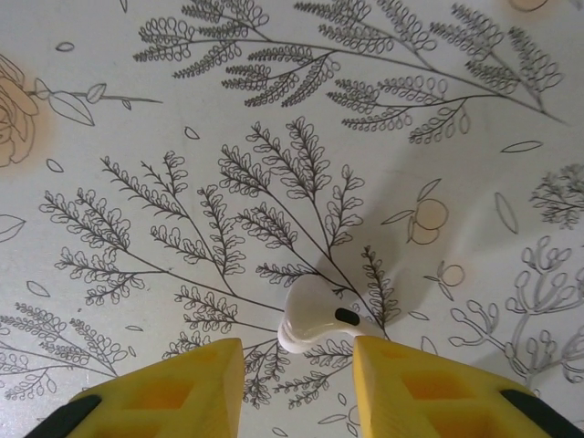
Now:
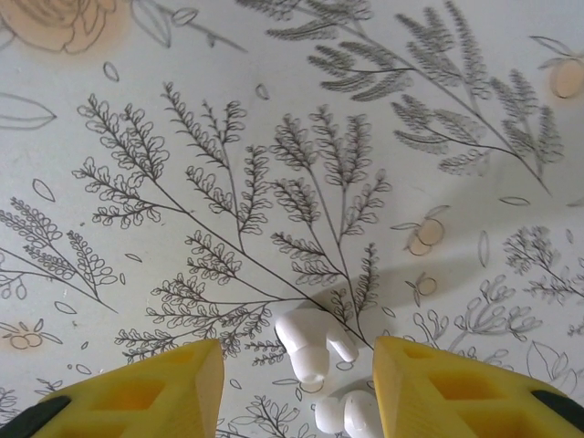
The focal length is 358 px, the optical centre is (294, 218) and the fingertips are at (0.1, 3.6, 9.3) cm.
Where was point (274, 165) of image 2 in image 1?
[230, 199]
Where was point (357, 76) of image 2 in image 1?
[278, 81]
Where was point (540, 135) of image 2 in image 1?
[522, 62]
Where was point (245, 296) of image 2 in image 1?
[253, 338]
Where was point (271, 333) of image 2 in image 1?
[295, 370]
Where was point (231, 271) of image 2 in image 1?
[229, 317]
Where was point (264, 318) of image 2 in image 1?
[281, 356]
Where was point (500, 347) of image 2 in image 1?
[582, 322]
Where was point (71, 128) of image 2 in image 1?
[40, 226]
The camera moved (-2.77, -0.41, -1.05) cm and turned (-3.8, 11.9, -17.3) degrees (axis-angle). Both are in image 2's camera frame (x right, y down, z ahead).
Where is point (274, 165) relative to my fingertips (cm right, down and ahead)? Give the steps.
In image 1: (230, 199)
Lens distortion: small
Without the rotation = (230, 199) rotated by (3.8, -11.9, 17.3) degrees = (163, 142)
Disparity in x = 163 - 274 = -111 px
Pixels from centre = 163 - 294 = -131 px
Depth = (focal length * move right - pixels from centre * move ahead) / disparity = (358 * (-2.77) - (-131) * (-1.05)) / (-111) = (-991.66 - 137.55) / (-111) = -1129.21 / (-111) = 10.2 cm
Right of the camera = (x - centre x) * depth / focal length = (274 - 294) * 10.2 / 358 = -0.6 cm
Down from the camera = (y - centre y) * depth / focal length = (165 - 218) * 10.2 / 358 = -1.5 cm
From the fingertips = (right, down, depth) - fingertips = (-0.6, -1.5, 10.2) - (0.1, 3.6, 9.3) = (-0.7, -5.1, 0.9) cm
Would closing now pinch that exact spot? no
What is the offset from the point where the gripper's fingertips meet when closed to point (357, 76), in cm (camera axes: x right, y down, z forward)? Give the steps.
In image 1: (278, 81)
Lens distortion: small
Without the rotation = (278, 81) rotated by (3.8, -11.9, 17.3) degrees = (249, 40)
Disparity in x = 249 - 357 = -108 px
Pixels from centre = 249 - 294 = -45 px
Depth = (focal length * move right - pixels from centre * move ahead) / disparity = (358 * (-2.77) - (-45) * (-1.05)) / (-108) = (-991.66 - 47.25) / (-108) = -1038.91 / (-108) = 9.6 cm
Right of the camera = (x - centre x) * depth / focal length = (357 - 294) * 9.6 / 358 = 1.7 cm
Down from the camera = (y - centre y) * depth / focal length = (76 - 218) * 9.6 / 358 = -3.8 cm
From the fingertips = (right, down, depth) - fingertips = (1.7, -3.8, 9.6) - (0.1, 3.6, 9.3) = (1.6, -7.4, 0.3) cm
Would closing now pinch that exact spot? no
